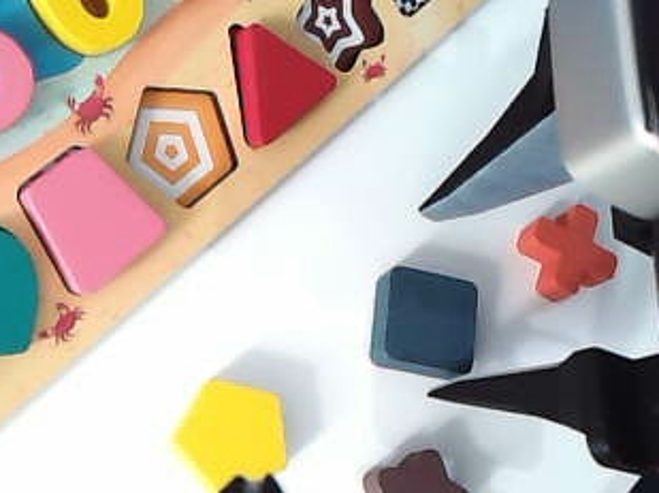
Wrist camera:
Question: the dark navy square block at [425, 310], width
a) 0.3 cm b) 0.7 cm c) 1.5 cm d) 3.2 cm
Answer: d) 3.2 cm

